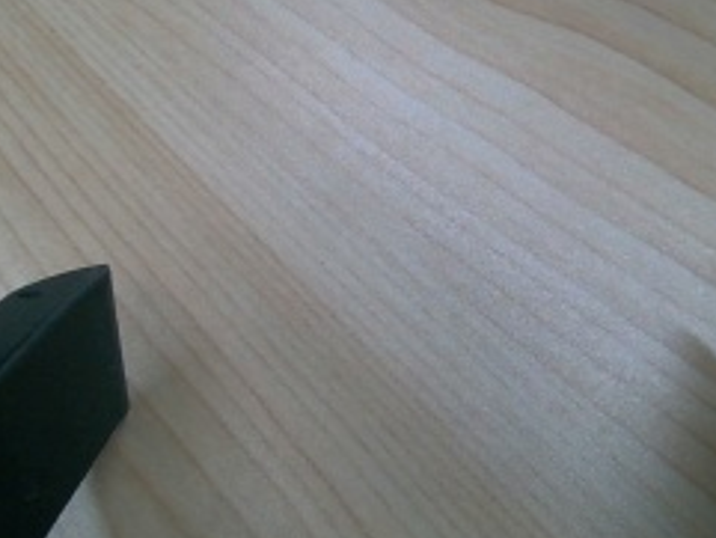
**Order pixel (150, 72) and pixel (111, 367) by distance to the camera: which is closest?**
It's pixel (111, 367).

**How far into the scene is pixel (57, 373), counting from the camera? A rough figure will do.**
7 centimetres from the camera.

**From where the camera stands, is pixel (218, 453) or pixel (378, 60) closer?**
Pixel (218, 453), by the look of it.

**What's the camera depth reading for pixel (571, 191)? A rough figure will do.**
11 centimetres from the camera.

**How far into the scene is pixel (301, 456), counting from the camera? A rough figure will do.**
It's roughly 9 centimetres from the lens.

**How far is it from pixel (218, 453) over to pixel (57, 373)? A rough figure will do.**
Roughly 3 centimetres in a straight line.

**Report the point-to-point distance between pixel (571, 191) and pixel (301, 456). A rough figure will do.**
It comes to 6 centimetres.

